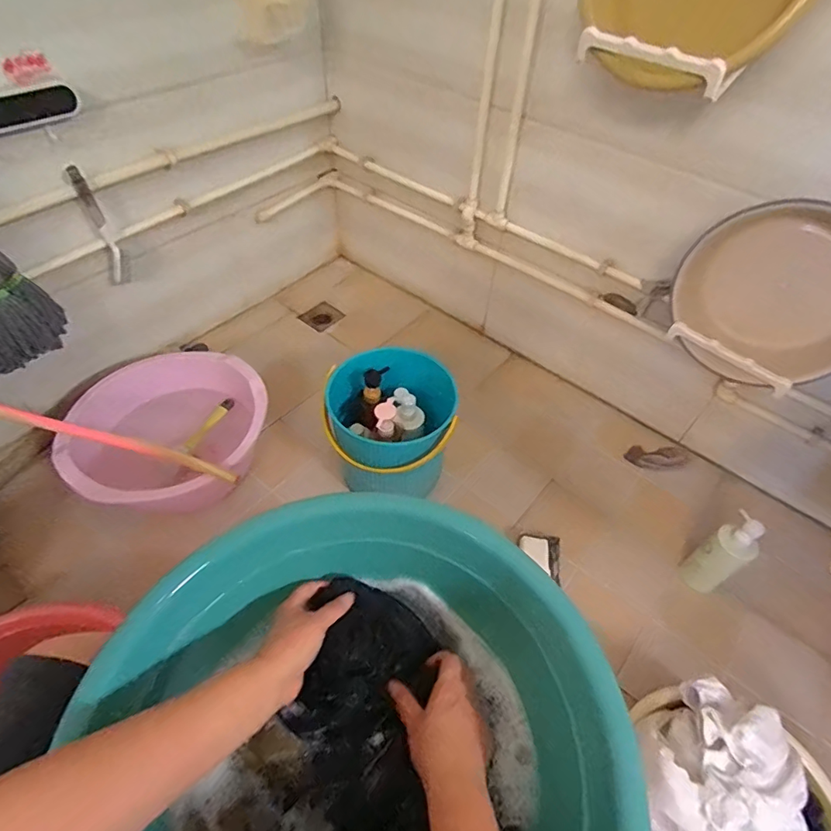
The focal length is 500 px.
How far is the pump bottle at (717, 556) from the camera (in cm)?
93.2
